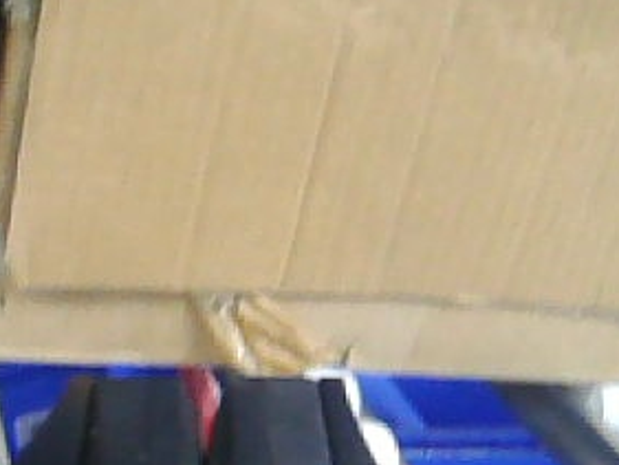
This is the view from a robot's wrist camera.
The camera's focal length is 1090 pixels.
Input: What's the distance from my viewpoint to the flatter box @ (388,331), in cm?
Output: 43.2
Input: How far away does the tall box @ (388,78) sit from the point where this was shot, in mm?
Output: 377
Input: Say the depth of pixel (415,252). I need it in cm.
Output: 41.8
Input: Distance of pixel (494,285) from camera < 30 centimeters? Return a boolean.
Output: false
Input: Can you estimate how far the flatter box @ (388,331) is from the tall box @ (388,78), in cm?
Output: 10.6
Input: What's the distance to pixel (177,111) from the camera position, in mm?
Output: 350
